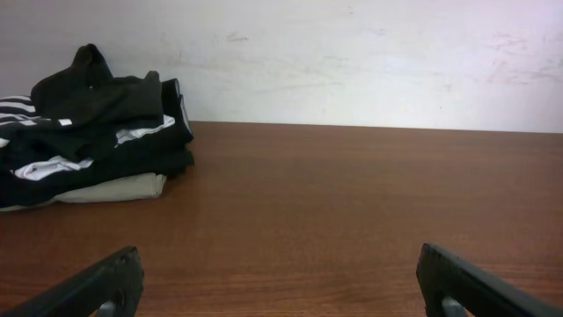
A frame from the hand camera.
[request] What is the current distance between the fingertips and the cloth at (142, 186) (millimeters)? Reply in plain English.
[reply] Something like 325 mm.
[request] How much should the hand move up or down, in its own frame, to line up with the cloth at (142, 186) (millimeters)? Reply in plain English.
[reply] It's 120 mm down in the gripper's frame.
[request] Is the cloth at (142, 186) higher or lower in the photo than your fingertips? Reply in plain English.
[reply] The cloth at (142, 186) is higher in the photo.
